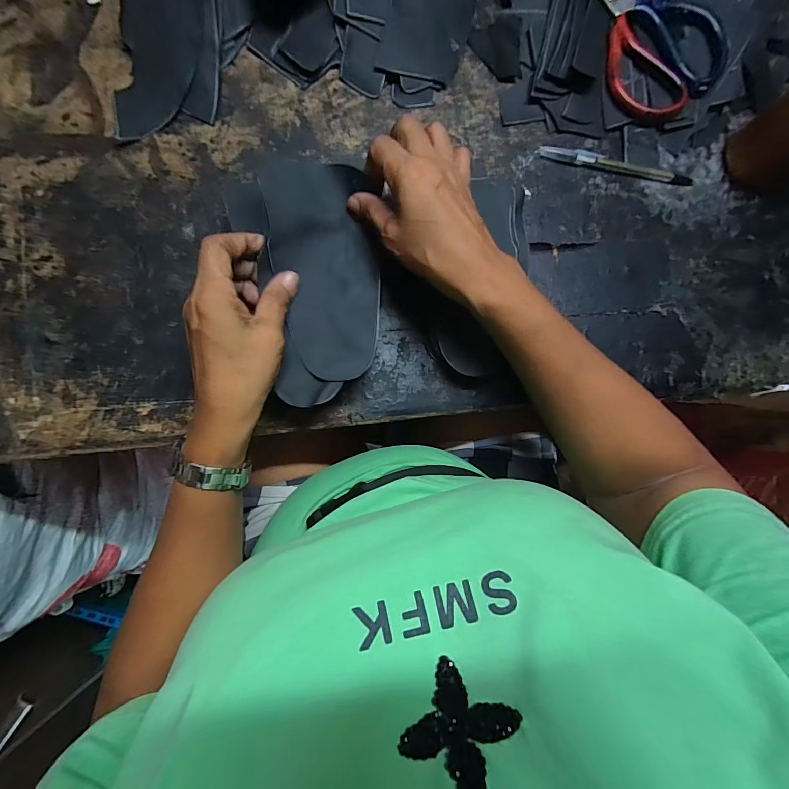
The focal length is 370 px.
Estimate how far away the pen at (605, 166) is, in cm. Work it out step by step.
Edge pixels: (537, 149), (692, 179)
Actual span across the view: about 15.2 cm
Apparent span = sqrt((692 - 537)^2 + (179 - 149)^2) = 158 px
Depth = focal length * actual span / apparent span = 370 * 15.2 / 158 = 35.6 cm
